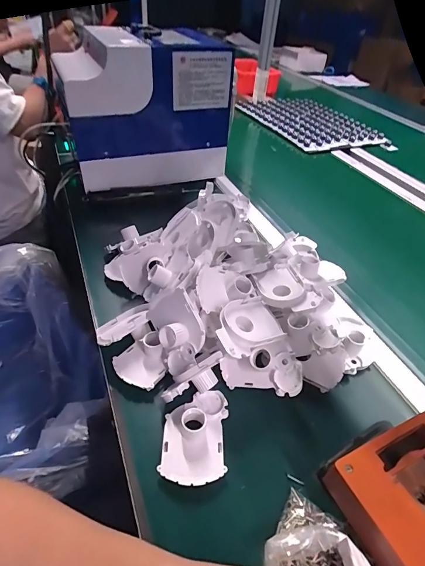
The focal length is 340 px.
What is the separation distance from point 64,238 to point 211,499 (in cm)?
84.5

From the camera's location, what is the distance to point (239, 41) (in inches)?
77.10

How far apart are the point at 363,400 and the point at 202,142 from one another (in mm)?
566

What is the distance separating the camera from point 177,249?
52.9 cm

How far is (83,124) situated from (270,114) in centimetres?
71.2

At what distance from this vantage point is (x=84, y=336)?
0.65 metres

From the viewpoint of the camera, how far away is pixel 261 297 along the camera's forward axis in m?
0.46

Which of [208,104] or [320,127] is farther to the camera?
[320,127]

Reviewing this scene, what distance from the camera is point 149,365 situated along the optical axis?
1.457ft

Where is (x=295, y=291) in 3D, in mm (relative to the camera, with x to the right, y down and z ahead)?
(116, 12, 481)

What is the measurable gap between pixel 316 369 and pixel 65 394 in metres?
0.57

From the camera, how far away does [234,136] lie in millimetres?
1356

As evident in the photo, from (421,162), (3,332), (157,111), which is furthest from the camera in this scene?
(421,162)

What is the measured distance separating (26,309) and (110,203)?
373mm

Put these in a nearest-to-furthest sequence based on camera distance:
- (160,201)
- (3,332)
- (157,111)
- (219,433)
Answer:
(219,433) → (157,111) → (160,201) → (3,332)

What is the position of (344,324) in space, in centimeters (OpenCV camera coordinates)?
(19.3, 6.0, 50.4)

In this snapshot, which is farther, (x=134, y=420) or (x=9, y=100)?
(x=9, y=100)

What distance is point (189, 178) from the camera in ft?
2.59

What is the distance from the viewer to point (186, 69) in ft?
1.97

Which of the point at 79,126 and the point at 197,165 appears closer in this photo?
the point at 79,126

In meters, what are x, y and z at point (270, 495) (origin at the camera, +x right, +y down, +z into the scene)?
(0.059, 0.216, 0.350)

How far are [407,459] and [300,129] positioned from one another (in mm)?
1002

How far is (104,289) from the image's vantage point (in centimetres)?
57.0
